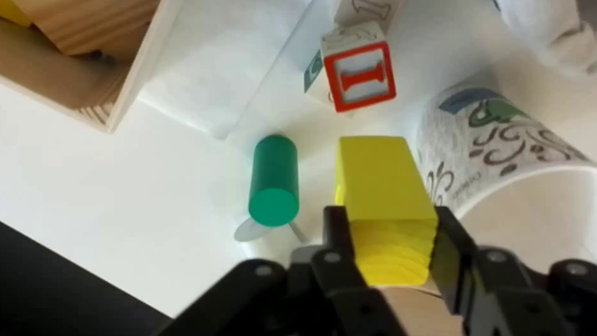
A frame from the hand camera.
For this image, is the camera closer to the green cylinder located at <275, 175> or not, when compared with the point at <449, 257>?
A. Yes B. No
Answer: B
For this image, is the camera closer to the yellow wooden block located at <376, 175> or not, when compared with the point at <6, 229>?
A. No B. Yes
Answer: B
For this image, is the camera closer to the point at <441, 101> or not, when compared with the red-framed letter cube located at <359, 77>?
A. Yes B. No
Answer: B
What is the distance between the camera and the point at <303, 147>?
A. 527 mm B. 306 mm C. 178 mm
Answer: B
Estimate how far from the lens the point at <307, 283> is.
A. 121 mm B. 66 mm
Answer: A
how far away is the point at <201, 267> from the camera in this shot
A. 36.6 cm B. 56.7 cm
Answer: A
